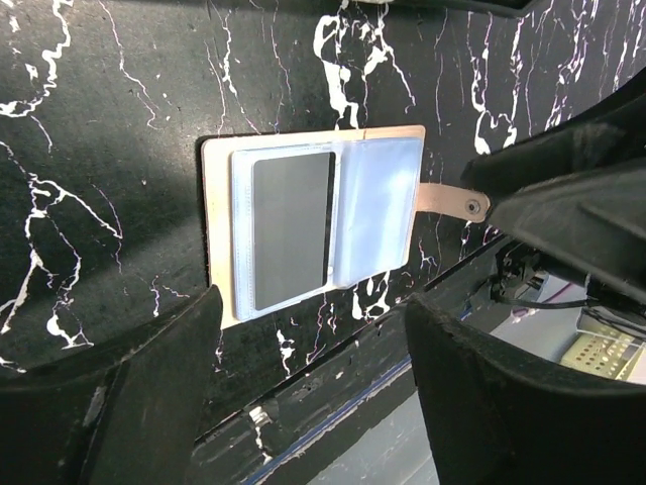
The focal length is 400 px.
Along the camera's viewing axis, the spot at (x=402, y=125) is twenty-six centimetres out.
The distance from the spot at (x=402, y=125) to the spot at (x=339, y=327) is fifteen centimetres.
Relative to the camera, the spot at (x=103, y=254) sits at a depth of seventeen centimetres.
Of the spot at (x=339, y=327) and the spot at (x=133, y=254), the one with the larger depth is the spot at (x=339, y=327).
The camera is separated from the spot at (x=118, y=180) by sixteen centimetres.
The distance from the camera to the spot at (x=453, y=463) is nine centimetres.
